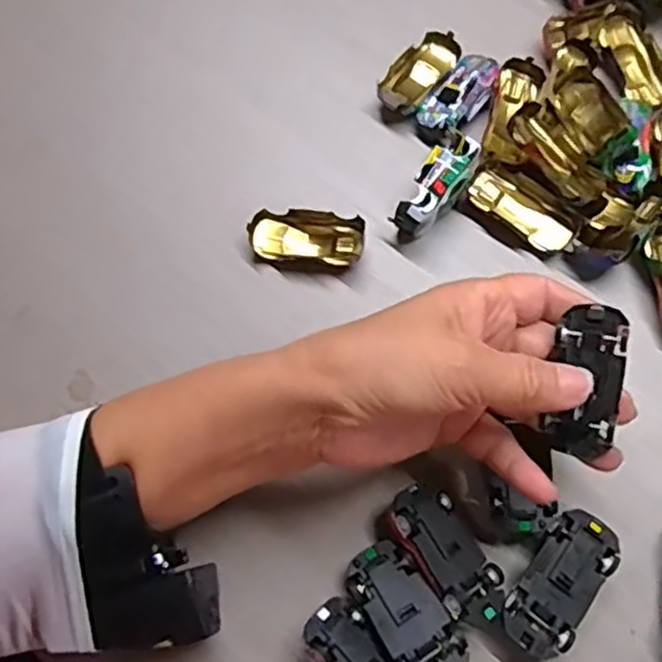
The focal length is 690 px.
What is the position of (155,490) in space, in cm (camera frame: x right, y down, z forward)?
(-7.1, 6.4, 28.0)

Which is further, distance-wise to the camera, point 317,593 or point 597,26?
point 597,26

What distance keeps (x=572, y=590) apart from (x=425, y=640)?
0.07m

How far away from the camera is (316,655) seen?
0.963ft

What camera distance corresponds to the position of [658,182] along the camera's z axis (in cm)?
38.1

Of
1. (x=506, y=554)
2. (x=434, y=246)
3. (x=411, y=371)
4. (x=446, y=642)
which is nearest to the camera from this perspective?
(x=411, y=371)

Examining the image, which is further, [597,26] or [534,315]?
[597,26]

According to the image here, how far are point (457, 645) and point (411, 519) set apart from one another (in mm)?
54

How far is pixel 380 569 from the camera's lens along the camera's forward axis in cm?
31.5

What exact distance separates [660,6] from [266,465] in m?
0.38

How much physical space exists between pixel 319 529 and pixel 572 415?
5.13 inches

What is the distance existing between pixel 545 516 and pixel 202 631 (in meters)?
0.16

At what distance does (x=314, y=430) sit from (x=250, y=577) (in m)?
0.09

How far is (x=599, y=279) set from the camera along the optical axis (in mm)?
376

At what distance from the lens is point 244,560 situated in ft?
1.07

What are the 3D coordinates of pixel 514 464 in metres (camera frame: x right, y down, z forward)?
(0.078, 0.057, 0.294)

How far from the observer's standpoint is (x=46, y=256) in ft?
4.03

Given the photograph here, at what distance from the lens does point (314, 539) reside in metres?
0.33

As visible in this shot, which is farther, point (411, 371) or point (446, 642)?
point (446, 642)

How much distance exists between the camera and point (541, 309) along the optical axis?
30.9cm

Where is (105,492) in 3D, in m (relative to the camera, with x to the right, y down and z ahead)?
(-0.089, 0.064, 0.274)

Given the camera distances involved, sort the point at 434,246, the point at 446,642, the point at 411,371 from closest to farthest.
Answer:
the point at 411,371 < the point at 446,642 < the point at 434,246

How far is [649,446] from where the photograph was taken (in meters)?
0.34
